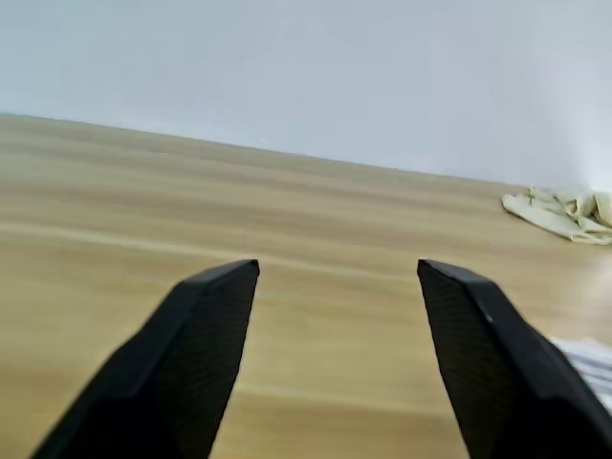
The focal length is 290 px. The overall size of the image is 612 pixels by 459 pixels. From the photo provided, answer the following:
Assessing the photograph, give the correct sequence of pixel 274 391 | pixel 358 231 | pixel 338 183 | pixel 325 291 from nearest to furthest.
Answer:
pixel 274 391
pixel 325 291
pixel 358 231
pixel 338 183

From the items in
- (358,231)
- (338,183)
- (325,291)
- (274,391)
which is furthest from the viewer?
(338,183)

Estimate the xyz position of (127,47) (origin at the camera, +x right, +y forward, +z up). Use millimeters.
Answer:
(-287, 450, 309)

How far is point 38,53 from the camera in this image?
0.45m

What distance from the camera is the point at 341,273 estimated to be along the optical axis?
0.885ft

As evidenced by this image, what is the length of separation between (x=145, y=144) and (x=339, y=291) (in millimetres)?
425

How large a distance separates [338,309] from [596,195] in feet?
1.81

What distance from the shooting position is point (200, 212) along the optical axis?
0.33 metres

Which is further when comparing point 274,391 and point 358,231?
point 358,231

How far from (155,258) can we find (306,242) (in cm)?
14.0

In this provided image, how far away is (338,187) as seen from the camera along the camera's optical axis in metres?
0.46

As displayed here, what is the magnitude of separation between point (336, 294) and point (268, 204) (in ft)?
0.58

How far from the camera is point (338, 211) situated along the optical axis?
380 mm

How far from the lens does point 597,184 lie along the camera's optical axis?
0.54m

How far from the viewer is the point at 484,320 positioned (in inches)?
2.43

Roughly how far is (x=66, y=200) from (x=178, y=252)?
0.16m

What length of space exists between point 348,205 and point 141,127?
0.40 metres

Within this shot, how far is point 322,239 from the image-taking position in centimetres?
31.5

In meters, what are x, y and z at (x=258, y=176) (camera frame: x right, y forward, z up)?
(-0.082, 0.444, 0.106)

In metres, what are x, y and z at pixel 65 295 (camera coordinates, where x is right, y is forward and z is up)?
(-0.169, 0.198, -0.034)

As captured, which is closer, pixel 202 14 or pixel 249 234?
pixel 249 234

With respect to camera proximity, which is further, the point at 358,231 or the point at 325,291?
the point at 358,231

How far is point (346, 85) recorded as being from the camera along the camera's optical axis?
474 millimetres
